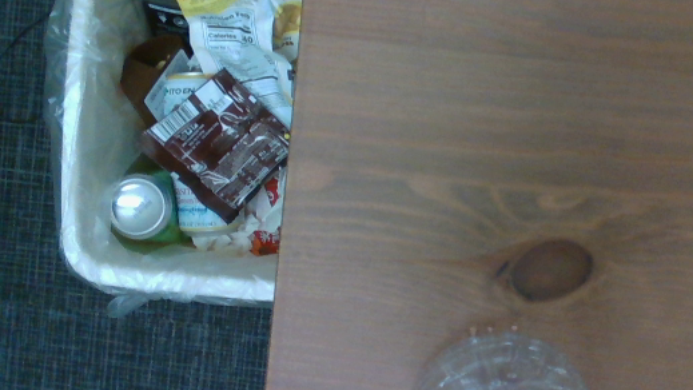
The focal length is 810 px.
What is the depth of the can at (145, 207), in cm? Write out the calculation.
True size ≈ 5.5 cm
Edge pixels: (145, 174), (145, 239)
Apparent size = 239 - 174 = 65 px
Distance = focal length * true size / apparent size = 810 * 5.5 / 65 = 68.5 cm
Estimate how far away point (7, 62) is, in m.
1.02
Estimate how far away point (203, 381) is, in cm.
101.8
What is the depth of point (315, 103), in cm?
28.0
